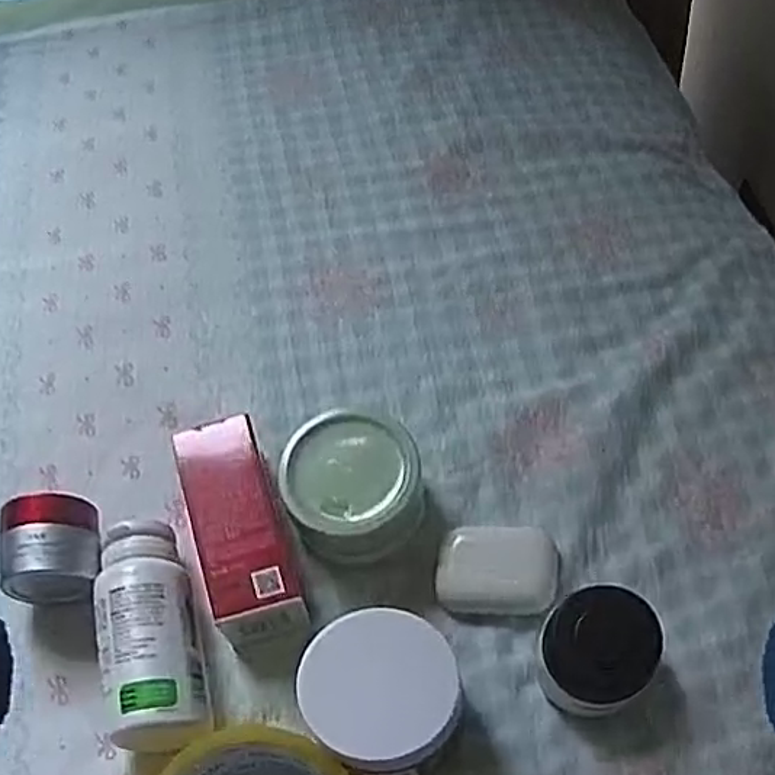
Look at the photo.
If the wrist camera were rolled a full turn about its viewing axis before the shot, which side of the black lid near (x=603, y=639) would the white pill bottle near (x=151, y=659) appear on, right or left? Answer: left
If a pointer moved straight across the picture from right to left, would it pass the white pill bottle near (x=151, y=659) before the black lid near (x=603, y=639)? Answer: no
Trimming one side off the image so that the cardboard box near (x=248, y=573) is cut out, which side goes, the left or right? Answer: left
